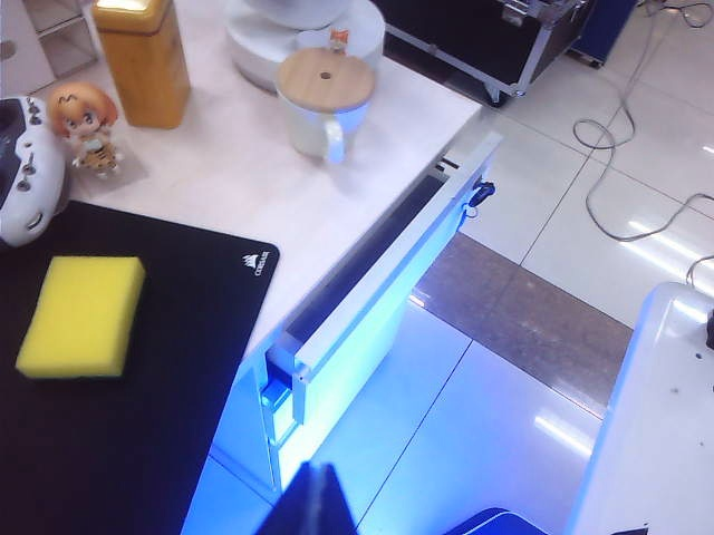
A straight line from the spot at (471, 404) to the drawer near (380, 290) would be 80.4 cm long.
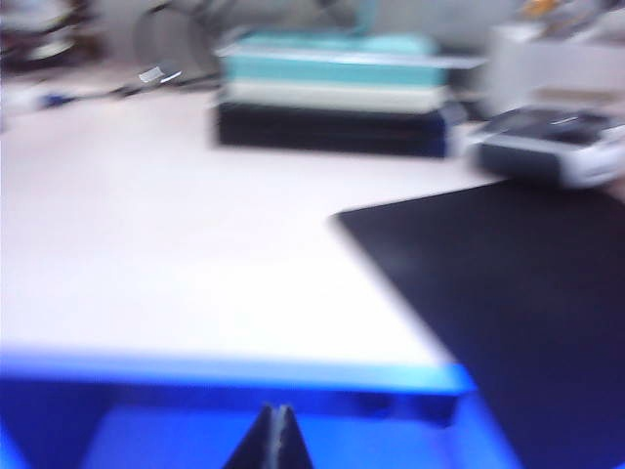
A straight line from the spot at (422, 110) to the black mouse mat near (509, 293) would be 28.2 cm long.
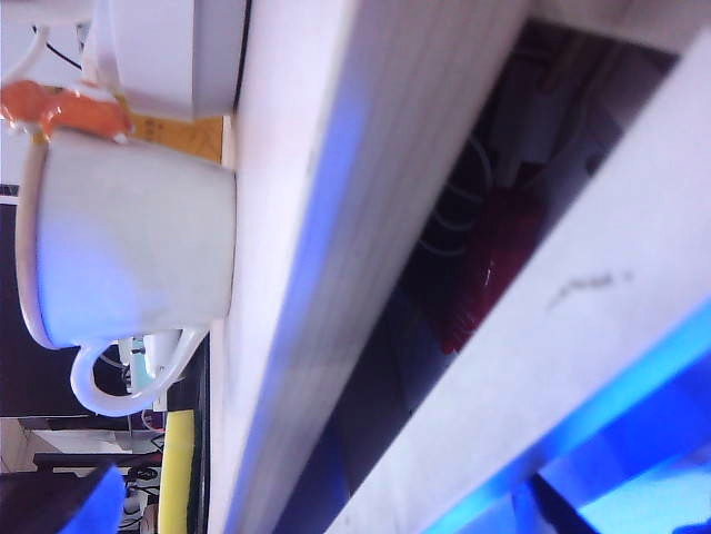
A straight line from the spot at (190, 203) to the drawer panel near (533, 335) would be 18.6 cm long.
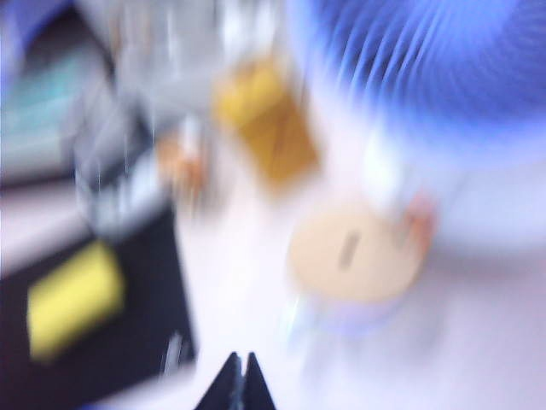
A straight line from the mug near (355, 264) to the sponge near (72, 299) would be 33.0 cm long.
